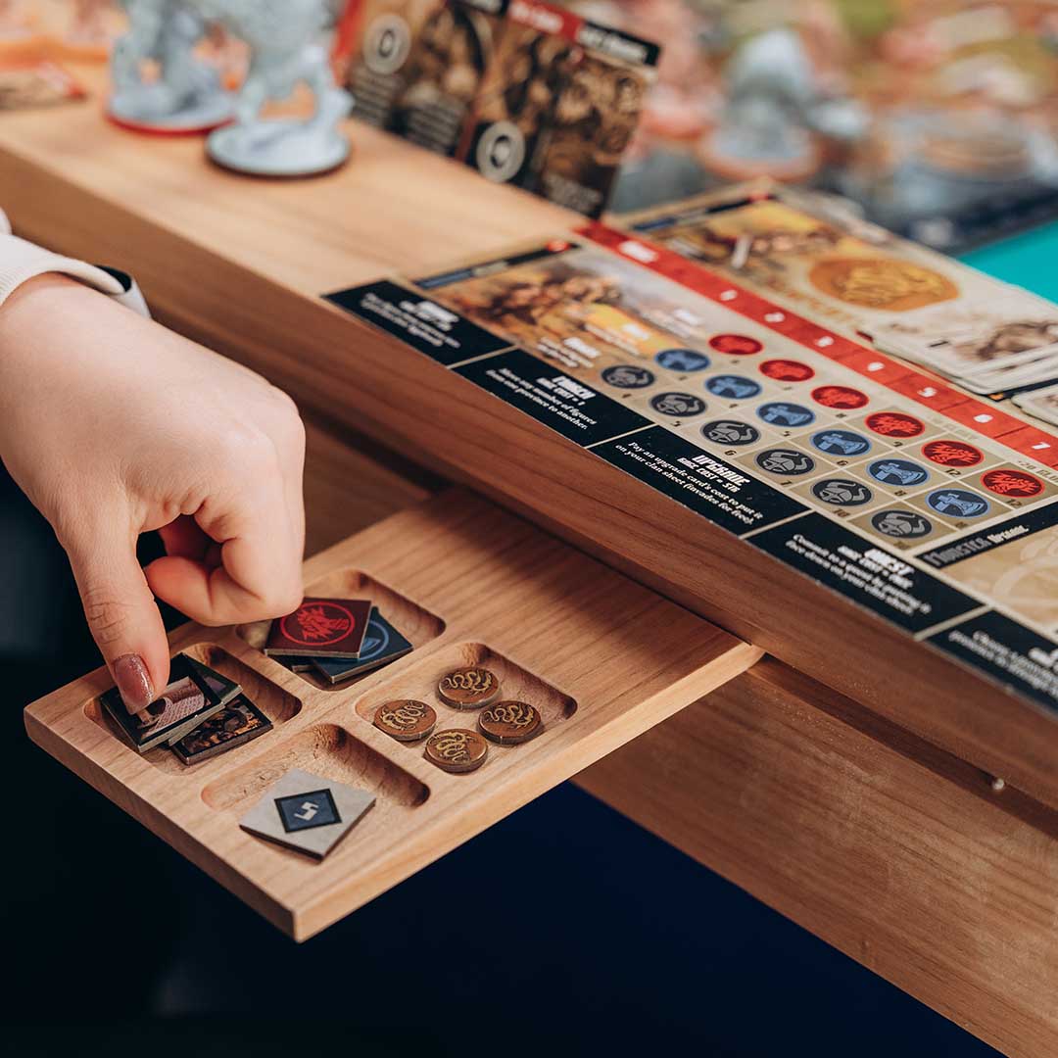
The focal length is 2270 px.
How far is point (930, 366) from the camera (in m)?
0.790
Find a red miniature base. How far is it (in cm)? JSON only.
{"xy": [161, 130], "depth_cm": 97.7}
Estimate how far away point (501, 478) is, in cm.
76.8
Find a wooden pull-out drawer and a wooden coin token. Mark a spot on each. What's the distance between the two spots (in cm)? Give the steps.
Wooden pull-out drawer: pixel (332, 735), depth ≈ 67.6 cm
Wooden coin token: pixel (456, 749), depth ≈ 66.0 cm
Gap in the image plane ≈ 3.8 cm
Depth gap = 67.6 − 66.0 = 1.6 cm
Total distance = √(gap in the image plane² + depth gap²) = √(3.8² + 1.6²) = 4.1 cm
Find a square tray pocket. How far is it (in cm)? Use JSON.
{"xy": [320, 762], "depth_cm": 66.8}
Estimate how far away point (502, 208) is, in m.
0.921
